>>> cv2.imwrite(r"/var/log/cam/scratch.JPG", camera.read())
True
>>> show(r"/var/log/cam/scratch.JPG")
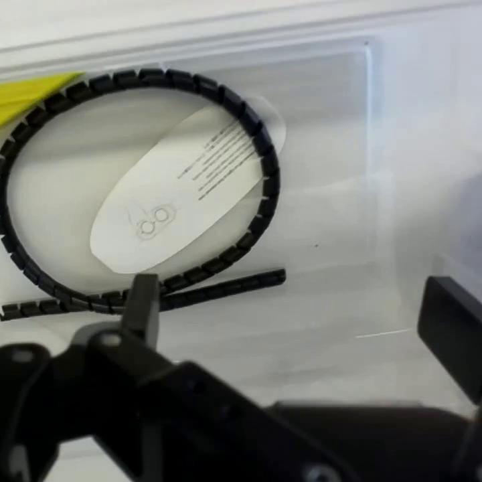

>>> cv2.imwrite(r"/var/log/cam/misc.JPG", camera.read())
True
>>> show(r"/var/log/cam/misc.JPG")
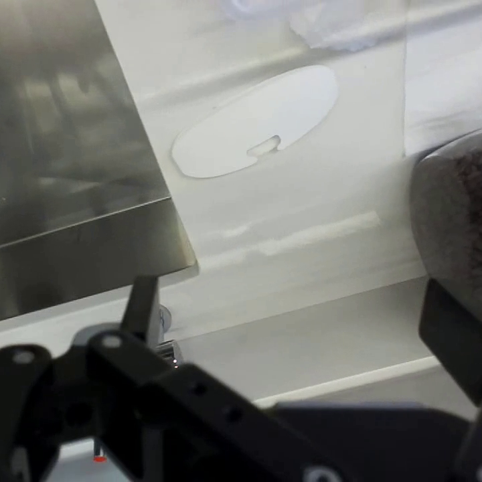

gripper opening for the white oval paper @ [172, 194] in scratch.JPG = 62 millimeters
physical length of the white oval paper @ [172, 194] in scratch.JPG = 126 millimeters
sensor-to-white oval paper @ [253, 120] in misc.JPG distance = 412 millimeters
